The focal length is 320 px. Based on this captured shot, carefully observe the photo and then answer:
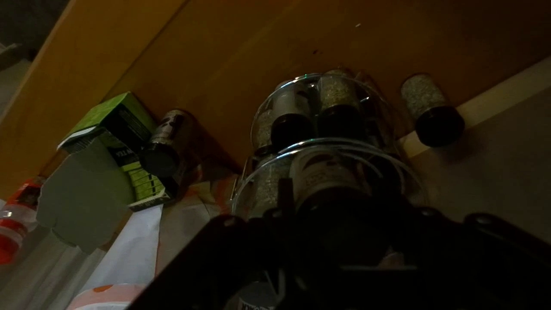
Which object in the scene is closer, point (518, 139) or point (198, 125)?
point (518, 139)

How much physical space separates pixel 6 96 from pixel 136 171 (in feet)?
3.56

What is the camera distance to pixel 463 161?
350 mm

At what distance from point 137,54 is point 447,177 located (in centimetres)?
39.1

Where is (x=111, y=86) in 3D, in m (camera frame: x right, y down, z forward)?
(-0.219, -0.093, 0.416)

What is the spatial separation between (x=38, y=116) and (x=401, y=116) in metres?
0.51

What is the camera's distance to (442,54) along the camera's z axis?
361mm

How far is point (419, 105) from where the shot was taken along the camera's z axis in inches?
13.18

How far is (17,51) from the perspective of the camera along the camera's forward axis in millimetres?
1256

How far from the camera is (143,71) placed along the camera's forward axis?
1.310ft

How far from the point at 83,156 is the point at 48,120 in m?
0.13

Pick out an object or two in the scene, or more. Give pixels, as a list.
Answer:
- bottle [324,174]
- top shelf [301,147]

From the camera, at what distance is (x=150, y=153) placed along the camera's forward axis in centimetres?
36.0

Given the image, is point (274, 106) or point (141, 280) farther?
point (141, 280)

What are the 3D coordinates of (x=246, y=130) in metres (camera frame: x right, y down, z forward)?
(-0.044, -0.038, 0.444)

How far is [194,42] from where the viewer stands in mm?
372

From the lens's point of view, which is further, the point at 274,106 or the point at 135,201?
the point at 135,201

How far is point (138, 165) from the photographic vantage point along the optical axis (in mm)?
429
